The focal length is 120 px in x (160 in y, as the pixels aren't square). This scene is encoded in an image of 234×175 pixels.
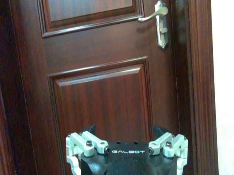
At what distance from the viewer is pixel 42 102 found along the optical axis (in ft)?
1.784

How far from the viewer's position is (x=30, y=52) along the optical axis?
0.529 meters

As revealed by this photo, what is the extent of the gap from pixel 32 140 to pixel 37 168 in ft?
0.355

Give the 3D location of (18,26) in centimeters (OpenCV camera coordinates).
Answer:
(-44.2, -20.4, 52.3)

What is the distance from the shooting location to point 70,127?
0.552 m

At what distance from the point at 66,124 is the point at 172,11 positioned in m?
0.592

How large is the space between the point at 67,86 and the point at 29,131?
0.780 feet

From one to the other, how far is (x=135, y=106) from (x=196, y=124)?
234mm

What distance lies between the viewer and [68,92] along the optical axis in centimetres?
54.0

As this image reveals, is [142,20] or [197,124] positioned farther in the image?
[142,20]

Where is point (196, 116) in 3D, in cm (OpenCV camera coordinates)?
(27.5, 7.5, 41.9)

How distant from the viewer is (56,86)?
21.20 inches

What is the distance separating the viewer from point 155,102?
0.537 metres

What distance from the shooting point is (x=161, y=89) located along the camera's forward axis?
532mm

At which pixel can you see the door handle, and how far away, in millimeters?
(157, 21), 501 millimeters

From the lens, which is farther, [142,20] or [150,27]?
[150,27]

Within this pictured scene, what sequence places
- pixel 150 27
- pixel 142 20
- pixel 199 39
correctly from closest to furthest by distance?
pixel 199 39
pixel 142 20
pixel 150 27

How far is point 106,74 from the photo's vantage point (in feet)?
1.749
